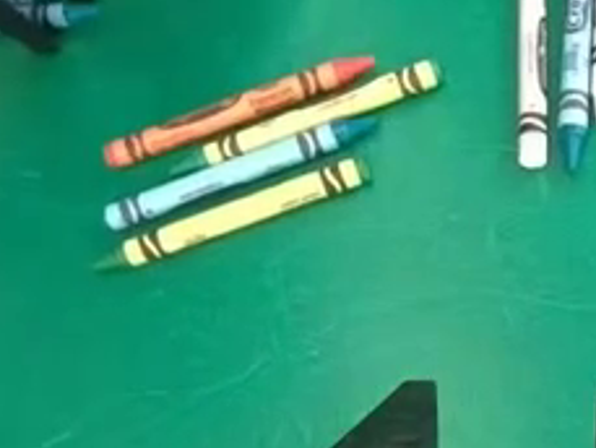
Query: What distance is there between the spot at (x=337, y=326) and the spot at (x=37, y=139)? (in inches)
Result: I get 5.2 in.
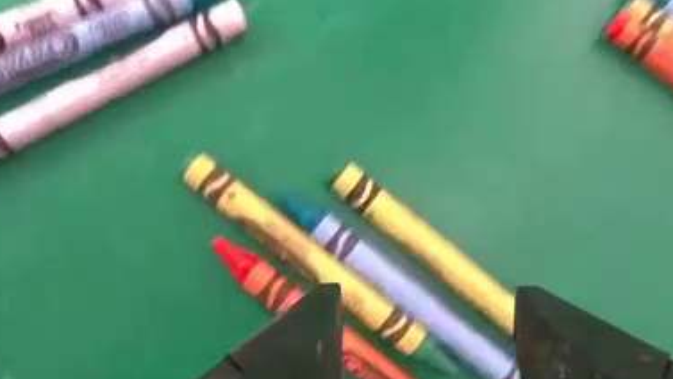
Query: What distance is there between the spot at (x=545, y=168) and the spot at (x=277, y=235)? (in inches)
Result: I get 3.3 in.
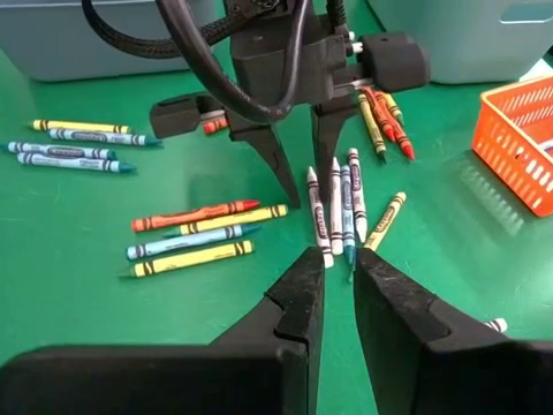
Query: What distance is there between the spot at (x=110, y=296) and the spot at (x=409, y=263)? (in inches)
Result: I get 8.1 in.
